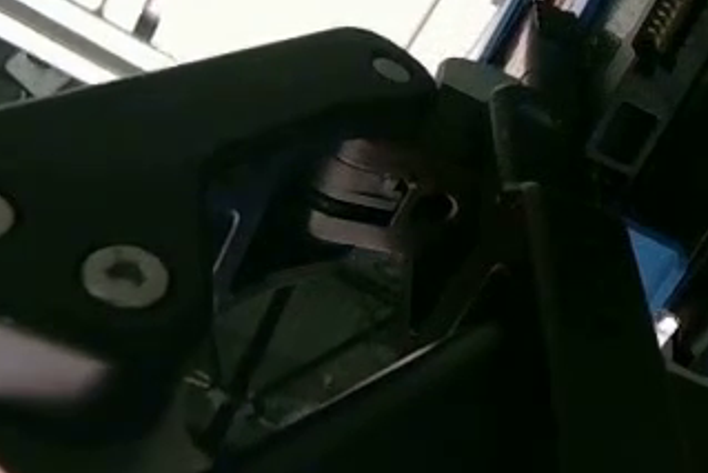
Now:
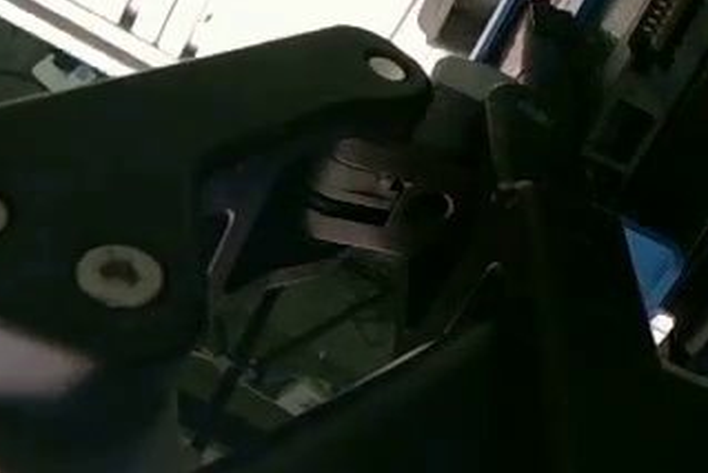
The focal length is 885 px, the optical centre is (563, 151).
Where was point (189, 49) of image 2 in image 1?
[148, 21]
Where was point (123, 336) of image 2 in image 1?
on the gripper
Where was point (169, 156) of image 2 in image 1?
on the gripper
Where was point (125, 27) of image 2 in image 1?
out of view
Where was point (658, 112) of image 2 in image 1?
moved
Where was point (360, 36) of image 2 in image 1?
on the gripper
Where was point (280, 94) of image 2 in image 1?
on the gripper
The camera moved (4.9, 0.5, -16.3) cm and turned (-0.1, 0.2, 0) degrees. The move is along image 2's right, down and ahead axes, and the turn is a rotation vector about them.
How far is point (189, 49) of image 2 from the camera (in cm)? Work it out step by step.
In image 1: (148, 21)
Lens distortion: small
Corrected for the turn = (148, 21) rotated by (0.1, -0.2, 0) degrees = (144, 19)
Parallax in x = 144 - 189 = -45 px
Pixels from centre = 144 - 563 = -419 px
Depth = (focal length · move right - pixels from centre · move ahead) / parallax = (885 · 4.9 - (-419) · (-16.3)) / (-45) = (4336.5 - 6829.7) / (-45) = -2493.2 / (-45) = 55.4 cm
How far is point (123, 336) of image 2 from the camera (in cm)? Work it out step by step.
In image 1: it moves with the camera, so can't triangulate
Depth by eye ≈ 6.3 cm
